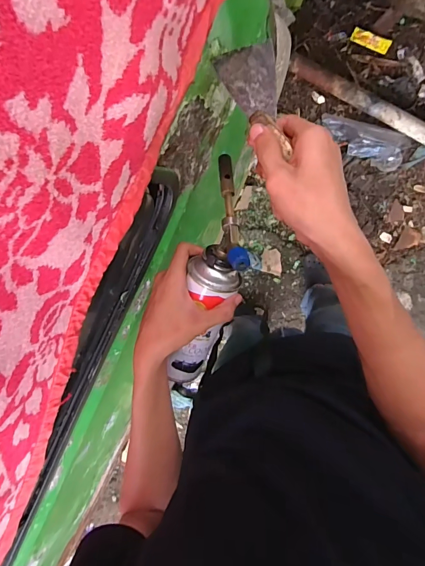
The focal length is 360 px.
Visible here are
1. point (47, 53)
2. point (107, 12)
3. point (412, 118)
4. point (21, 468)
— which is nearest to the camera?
point (47, 53)

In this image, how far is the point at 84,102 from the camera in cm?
23.6

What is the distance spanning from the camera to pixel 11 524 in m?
0.502

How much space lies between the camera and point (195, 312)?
0.391 meters

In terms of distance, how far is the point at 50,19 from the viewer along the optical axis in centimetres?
19.3

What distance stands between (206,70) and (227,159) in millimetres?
99

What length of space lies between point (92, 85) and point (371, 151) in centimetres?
121.2

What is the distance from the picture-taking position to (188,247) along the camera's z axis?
42.3 cm

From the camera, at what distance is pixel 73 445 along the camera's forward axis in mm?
566

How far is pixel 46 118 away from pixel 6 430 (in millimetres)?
325

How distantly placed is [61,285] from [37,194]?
0.119 m

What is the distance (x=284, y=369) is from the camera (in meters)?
0.471

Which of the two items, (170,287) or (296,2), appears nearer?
(170,287)

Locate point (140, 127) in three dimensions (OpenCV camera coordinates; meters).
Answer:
(-0.056, -0.122, 0.285)

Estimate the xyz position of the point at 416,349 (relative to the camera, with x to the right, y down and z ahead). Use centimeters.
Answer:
(18.3, 5.9, 32.5)

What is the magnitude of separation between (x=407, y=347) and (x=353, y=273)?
93mm

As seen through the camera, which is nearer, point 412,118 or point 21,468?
point 21,468

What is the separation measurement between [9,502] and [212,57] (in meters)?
0.580

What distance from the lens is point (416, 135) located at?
1.156 meters

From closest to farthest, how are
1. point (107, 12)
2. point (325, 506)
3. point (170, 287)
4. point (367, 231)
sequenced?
point (107, 12) < point (325, 506) < point (170, 287) < point (367, 231)

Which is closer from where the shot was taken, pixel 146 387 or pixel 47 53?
pixel 47 53

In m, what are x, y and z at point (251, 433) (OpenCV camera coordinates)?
(0.040, 0.154, 0.370)

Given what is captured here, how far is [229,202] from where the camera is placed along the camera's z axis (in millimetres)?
404
